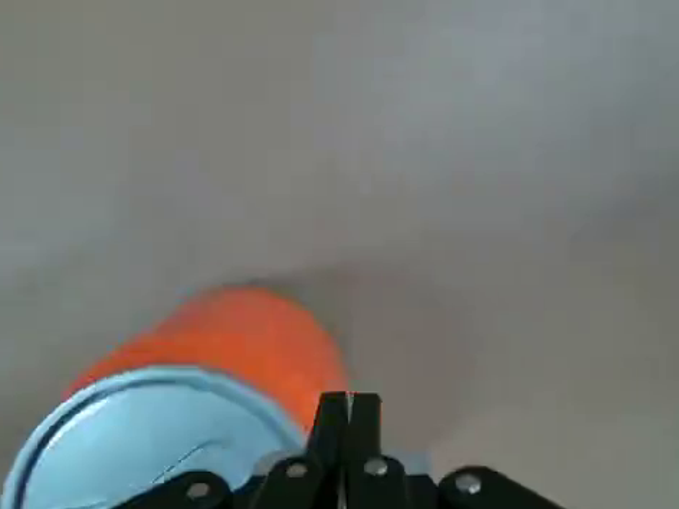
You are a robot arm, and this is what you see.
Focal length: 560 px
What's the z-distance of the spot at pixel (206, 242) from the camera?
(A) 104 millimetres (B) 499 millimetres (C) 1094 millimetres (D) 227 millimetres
(B)
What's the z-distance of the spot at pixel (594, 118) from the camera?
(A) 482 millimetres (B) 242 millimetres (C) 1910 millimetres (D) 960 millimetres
(A)
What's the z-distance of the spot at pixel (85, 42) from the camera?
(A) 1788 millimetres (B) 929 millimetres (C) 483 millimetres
(C)
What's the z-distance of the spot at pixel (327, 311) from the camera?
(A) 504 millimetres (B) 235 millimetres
(A)
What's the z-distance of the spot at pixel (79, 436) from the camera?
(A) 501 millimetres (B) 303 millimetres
(B)
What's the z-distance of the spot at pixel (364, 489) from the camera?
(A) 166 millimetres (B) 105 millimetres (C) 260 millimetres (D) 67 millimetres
(B)
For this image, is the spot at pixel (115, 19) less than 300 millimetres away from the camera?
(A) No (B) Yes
(A)
